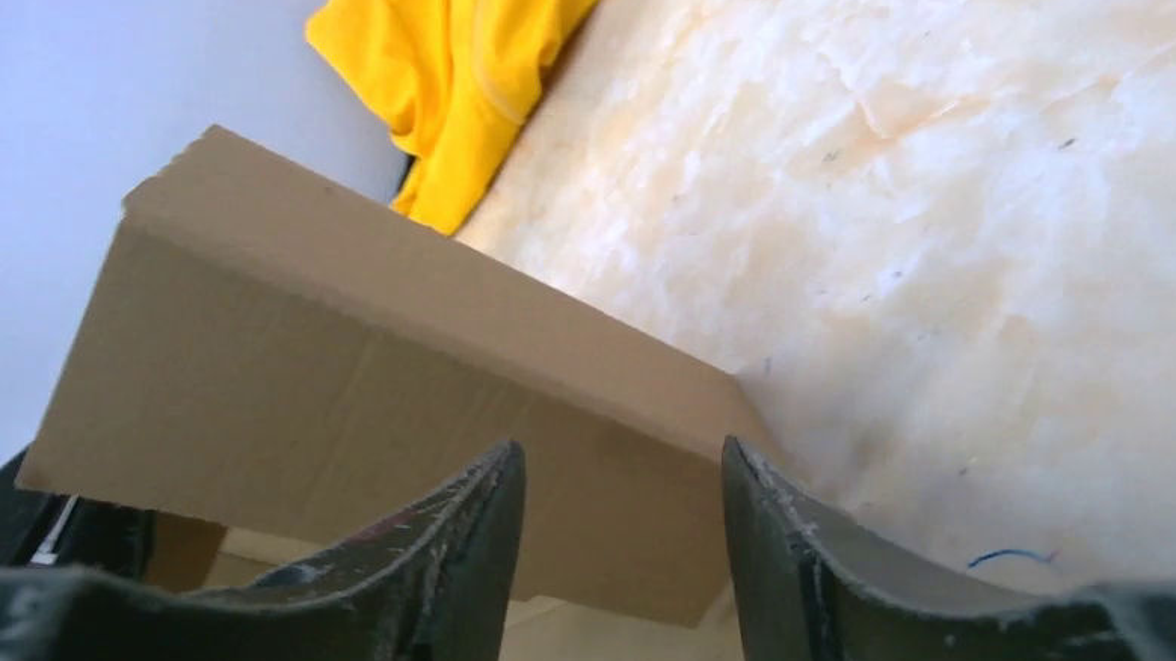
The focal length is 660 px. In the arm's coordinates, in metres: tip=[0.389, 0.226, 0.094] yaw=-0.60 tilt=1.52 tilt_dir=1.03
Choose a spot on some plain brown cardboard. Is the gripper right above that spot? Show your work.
Plain brown cardboard: pixel (313, 352)
Where the gripper would land: (840, 529)
Offset right in the image ≈ -0.022 m
Offset up in the image ≈ 0.011 m
Image right, in the arm's axes = (cos(yaw), sin(yaw)) = (cos(-0.60), sin(-0.60)) = (0.825, -0.565)
Image up, in the arm's axes = (-sin(yaw), cos(yaw)) = (0.565, 0.825)
Move = offset right × image right + offset up × image up = -0.022 × (0.825, -0.565) + 0.011 × (0.565, 0.825) = (-0.012, 0.022) m
New position = tip + move = (0.389, 0.226) + (-0.012, 0.022) = (0.377, 0.248) m
Distance to move = √((-0.012)² + 0.022²) = 0.025 m
Lined up (within 0.02 m)? 0.025 ≥ 0.02, so no
